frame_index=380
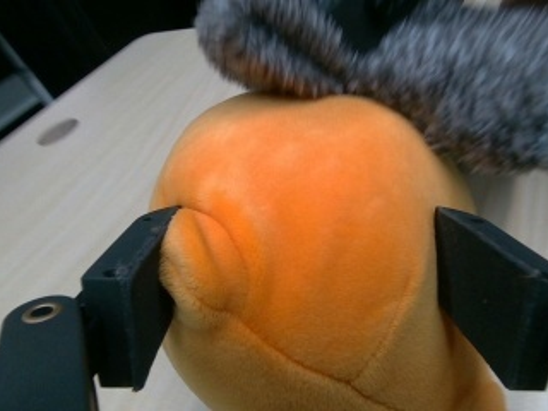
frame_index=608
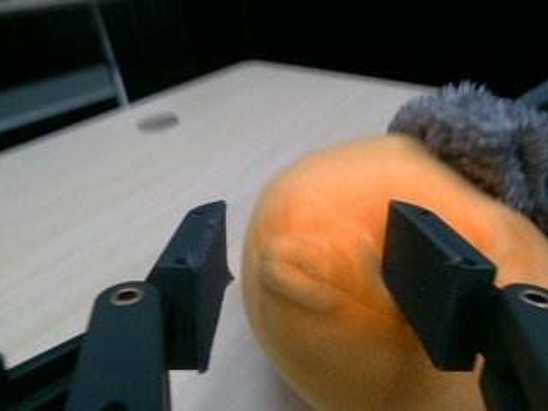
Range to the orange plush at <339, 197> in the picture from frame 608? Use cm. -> The camera sees the orange plush at <339, 197> in the picture from frame 608 at a depth of 11.2 cm.
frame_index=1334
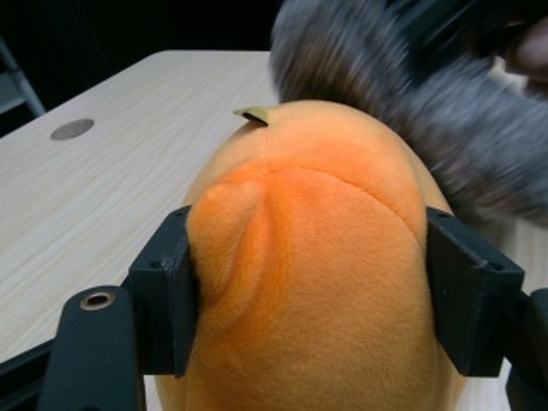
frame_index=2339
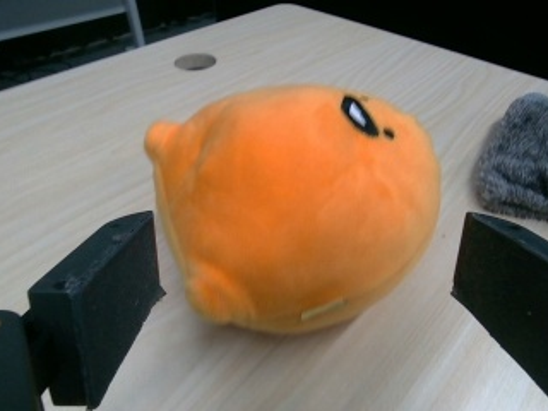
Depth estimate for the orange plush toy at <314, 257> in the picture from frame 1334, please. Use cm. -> The depth of the orange plush toy at <314, 257> in the picture from frame 1334 is 7.6 cm.
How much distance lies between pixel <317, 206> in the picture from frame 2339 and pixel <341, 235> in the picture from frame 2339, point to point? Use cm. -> The distance separating pixel <317, 206> in the picture from frame 2339 and pixel <341, 235> in the picture from frame 2339 is roughly 1.5 cm.
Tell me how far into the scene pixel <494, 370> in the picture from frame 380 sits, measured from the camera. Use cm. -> The image puts pixel <494, 370> in the picture from frame 380 at a depth of 7.5 cm.
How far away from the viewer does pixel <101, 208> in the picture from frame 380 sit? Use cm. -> The distance between the lens and pixel <101, 208> in the picture from frame 380 is 29.5 cm.
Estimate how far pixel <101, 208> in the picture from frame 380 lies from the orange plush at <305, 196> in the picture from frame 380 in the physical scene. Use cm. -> The distance of the orange plush at <305, 196> in the picture from frame 380 from pixel <101, 208> in the picture from frame 380 is about 25.7 cm.
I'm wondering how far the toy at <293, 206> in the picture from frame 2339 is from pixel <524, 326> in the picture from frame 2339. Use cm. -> Pixel <524, 326> in the picture from frame 2339 and the toy at <293, 206> in the picture from frame 2339 sit about 8.2 cm from each other.
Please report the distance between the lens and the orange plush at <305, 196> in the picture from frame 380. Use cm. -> Measured from the camera, the orange plush at <305, 196> in the picture from frame 380 is 8.2 cm away.
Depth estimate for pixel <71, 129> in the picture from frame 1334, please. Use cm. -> Looking through the camera, pixel <71, 129> in the picture from frame 1334 is about 42.8 cm away.
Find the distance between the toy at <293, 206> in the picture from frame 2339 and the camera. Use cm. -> The toy at <293, 206> in the picture from frame 2339 appears at a camera distance of 14.1 cm.
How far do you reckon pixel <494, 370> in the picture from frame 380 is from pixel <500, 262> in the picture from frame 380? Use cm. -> Measured in 3D, the distance from pixel <494, 370> in the picture from frame 380 to pixel <500, 262> in the picture from frame 380 is 2.2 cm.
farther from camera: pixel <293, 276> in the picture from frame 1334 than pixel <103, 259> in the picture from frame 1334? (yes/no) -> no
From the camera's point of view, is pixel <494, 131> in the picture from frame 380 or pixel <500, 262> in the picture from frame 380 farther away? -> Of the two, pixel <500, 262> in the picture from frame 380 and pixel <494, 131> in the picture from frame 380, the farther is pixel <494, 131> in the picture from frame 380.
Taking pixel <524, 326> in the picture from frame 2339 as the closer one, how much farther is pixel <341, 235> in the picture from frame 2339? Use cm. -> The depth of pixel <341, 235> in the picture from frame 2339 exceeds that of pixel <524, 326> in the picture from frame 2339 by 6.7 cm.
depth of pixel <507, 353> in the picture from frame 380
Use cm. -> Pixel <507, 353> in the picture from frame 380 sits 7.2 cm from the camera.
